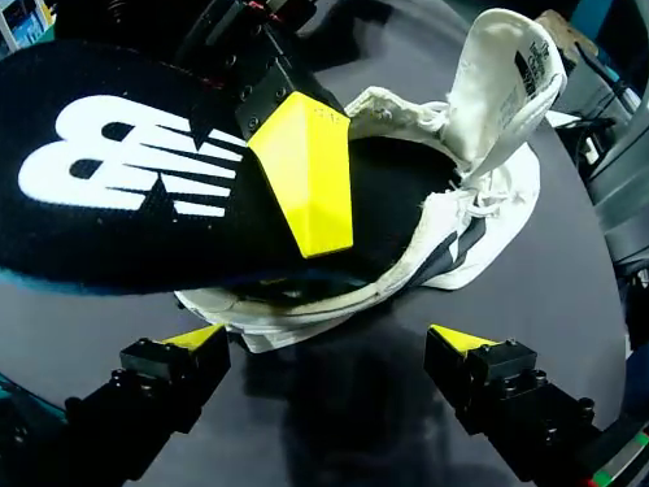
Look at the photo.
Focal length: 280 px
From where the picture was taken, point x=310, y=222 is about 64 mm away.
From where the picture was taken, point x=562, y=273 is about 199 mm away.
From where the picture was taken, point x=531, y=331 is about 182 mm away.
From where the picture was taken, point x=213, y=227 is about 52 mm away.
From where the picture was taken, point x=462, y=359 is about 72 mm away.
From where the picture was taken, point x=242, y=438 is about 157 mm away.
